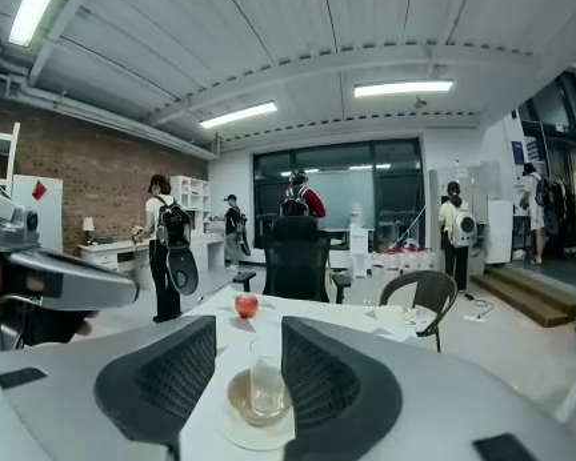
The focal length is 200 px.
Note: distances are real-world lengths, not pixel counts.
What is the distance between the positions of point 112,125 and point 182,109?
1077 millimetres

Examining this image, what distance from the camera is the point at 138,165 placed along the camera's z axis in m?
2.722

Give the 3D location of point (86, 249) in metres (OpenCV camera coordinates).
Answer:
(-2.450, 0.282, 1.740)

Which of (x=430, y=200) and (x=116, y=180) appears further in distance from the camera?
(x=430, y=200)

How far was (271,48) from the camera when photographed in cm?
170.9

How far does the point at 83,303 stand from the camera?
0.318 feet

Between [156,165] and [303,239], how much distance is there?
10.598 feet

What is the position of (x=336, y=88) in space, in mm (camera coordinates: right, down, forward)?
(763, -1992, 2535)

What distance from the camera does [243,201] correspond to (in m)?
4.305

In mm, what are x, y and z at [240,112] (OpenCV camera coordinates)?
(-585, -1574, 2387)

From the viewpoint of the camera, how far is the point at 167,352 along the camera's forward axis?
0.065 m

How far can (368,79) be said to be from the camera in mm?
2291

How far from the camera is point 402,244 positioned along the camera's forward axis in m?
3.590

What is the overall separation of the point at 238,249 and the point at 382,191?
3.065m

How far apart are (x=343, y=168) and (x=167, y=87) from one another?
3372 mm

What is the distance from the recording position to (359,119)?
11.349ft

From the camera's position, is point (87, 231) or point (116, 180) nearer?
point (87, 231)

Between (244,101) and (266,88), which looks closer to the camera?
(266,88)

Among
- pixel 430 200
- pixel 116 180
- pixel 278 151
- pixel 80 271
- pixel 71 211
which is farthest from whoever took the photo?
pixel 278 151

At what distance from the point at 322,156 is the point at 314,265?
10.556ft

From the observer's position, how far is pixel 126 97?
197.8cm

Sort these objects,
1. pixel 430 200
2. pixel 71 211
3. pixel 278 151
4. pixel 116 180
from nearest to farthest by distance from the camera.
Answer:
pixel 71 211 < pixel 116 180 < pixel 430 200 < pixel 278 151

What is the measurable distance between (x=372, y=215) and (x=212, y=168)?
11.984ft
